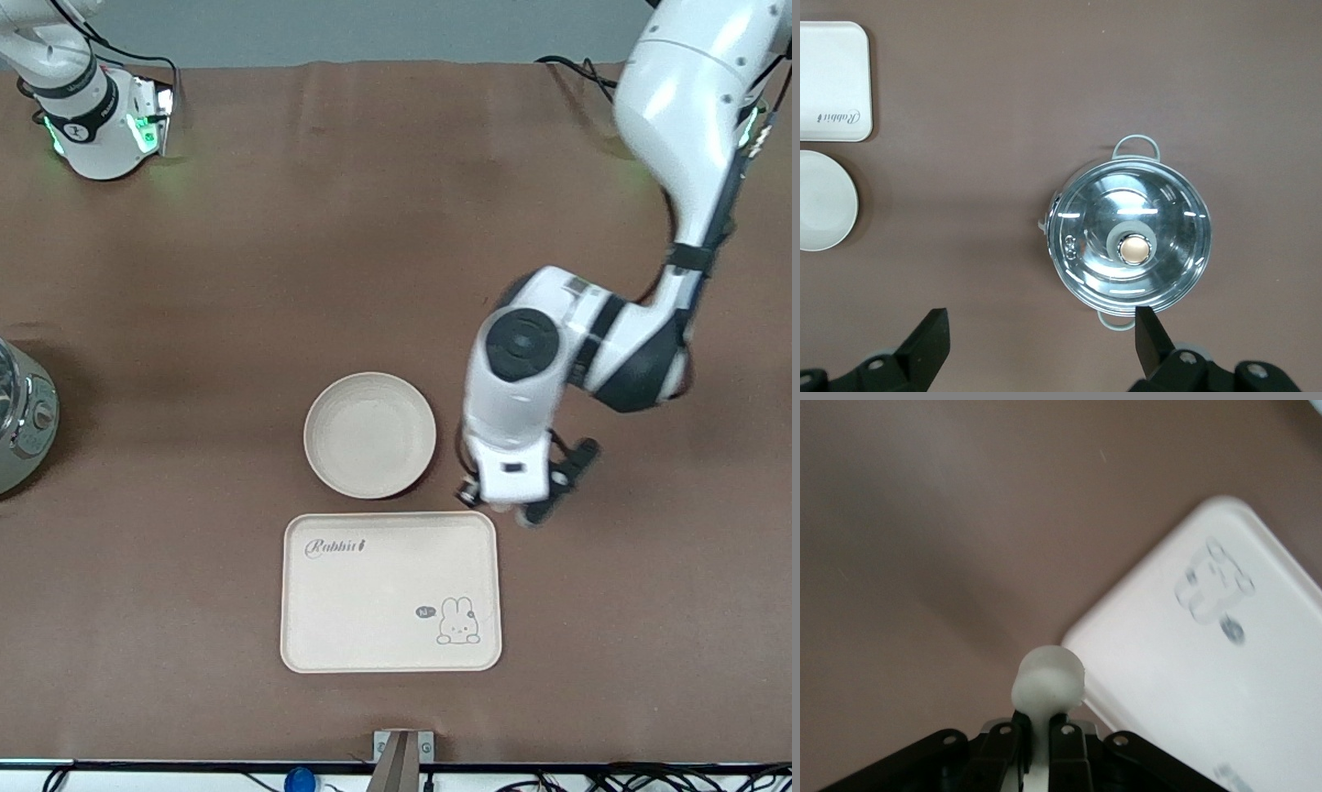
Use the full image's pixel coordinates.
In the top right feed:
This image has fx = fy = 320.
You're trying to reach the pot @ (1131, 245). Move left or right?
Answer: right
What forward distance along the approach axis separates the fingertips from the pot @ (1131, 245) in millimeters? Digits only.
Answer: 269
